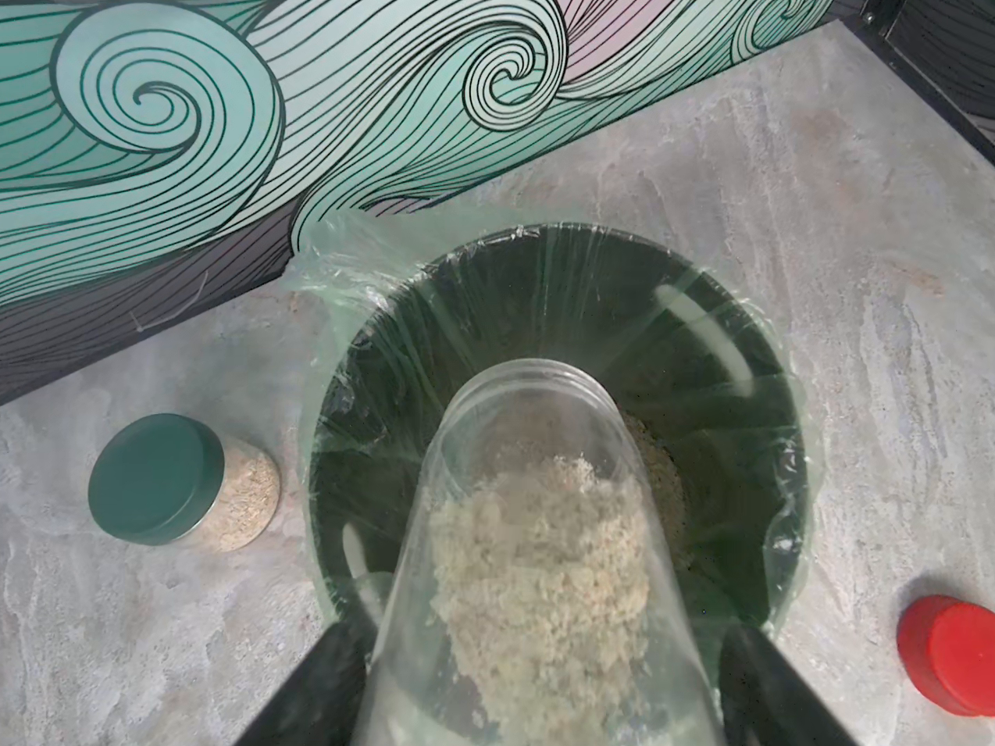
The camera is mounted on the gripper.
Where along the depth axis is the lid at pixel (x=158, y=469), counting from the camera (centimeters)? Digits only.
36.0
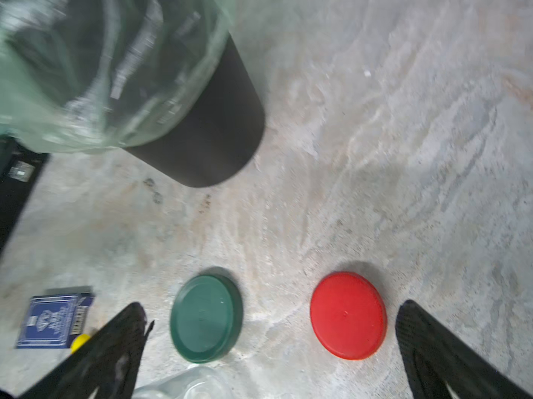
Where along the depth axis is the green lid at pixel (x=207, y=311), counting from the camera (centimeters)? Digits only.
27.8
